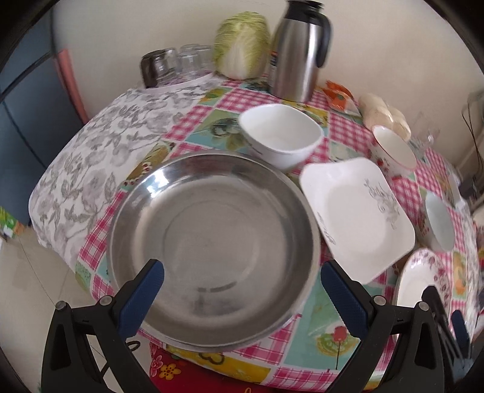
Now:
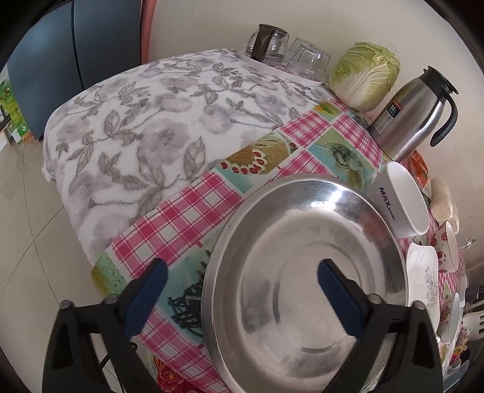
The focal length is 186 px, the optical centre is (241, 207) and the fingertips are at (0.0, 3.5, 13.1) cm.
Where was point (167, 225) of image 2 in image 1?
[101, 232]
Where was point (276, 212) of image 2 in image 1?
[146, 200]
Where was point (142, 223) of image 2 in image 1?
[90, 236]
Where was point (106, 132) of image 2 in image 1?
[64, 196]
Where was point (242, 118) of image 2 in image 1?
[137, 144]
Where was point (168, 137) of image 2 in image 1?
[95, 182]
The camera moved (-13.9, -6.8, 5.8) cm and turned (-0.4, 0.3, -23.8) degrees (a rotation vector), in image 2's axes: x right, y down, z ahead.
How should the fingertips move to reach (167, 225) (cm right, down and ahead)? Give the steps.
Match in image 1: (101, 232)
Lens distortion: too large to triangulate
Depth ≈ 15.4 cm
Right of the camera ≈ -6.5 cm
Down from the camera ≈ 1.6 cm
Offset = (right, down, depth) - fingertips = (-6.5, 1.6, 15.4) - (0.0, 3.5, 13.1) = (-6.5, -1.9, 2.3) cm
Between the fingers? no
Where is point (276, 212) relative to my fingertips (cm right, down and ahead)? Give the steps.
Match in image 1: (146, 200)
Lens distortion: too large to triangulate
Depth ≈ 17.5 cm
Right of the camera = (x - centre x) × depth / focal length = (276 - 241) × 17.5 / 186 = 3.3 cm
Down from the camera = (y - centre y) × depth / focal length = (212 - 207) × 17.5 / 186 = 0.5 cm
Offset = (right, down, depth) - fingertips = (3.3, 0.5, 17.5) - (0.0, 3.5, 13.1) = (3.3, -3.0, 4.4) cm
Between the fingers? no
